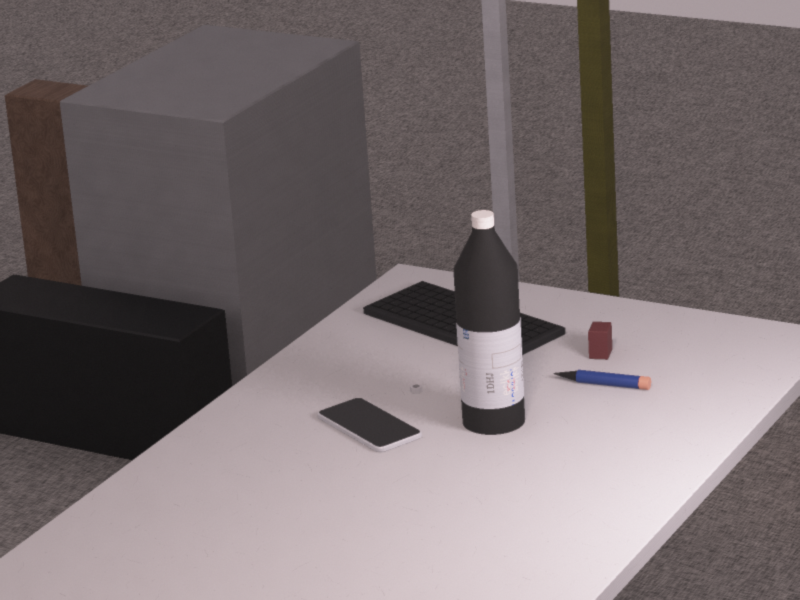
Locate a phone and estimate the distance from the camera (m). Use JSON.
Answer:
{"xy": [369, 424], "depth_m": 3.696}

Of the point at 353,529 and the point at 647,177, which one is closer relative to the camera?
the point at 353,529

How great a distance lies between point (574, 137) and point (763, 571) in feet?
8.474

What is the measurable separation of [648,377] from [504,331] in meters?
0.268

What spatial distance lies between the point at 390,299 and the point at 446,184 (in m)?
3.195

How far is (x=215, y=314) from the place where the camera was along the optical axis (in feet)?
18.744

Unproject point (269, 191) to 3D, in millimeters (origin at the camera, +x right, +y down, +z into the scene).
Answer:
(-287, -239, 5822)

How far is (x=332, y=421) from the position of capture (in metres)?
3.713

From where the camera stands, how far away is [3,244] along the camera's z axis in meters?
7.052

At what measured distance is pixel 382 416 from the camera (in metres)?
3.717

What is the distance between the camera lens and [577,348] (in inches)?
153.85

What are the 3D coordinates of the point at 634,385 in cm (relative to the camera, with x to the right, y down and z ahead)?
(33.3, 12.2, 375.7)

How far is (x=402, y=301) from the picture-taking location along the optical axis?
13.363ft

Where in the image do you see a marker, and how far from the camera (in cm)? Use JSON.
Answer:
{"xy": [608, 379], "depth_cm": 377.0}

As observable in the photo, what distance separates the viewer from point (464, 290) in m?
3.587

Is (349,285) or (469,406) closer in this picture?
(469,406)

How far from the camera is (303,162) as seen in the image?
5933 mm

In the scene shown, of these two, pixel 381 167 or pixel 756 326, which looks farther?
pixel 381 167

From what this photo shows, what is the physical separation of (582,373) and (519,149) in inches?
146.90
